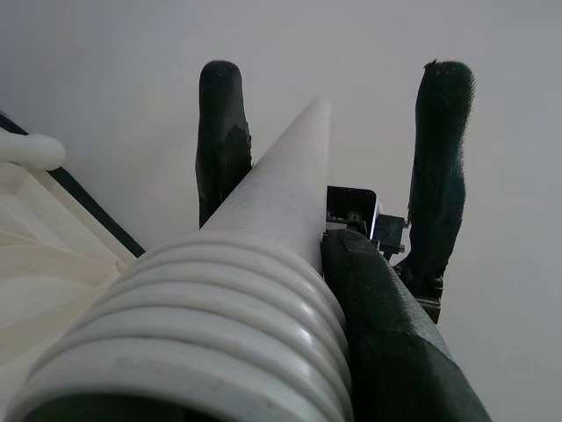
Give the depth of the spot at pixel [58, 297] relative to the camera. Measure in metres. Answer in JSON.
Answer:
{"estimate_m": 0.390}
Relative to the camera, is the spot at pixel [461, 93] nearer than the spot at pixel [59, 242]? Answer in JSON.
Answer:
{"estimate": true}
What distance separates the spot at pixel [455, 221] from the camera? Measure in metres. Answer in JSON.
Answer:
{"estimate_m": 0.114}
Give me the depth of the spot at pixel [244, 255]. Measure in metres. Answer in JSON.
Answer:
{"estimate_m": 0.076}
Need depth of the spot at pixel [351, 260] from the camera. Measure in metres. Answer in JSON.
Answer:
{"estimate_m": 0.078}
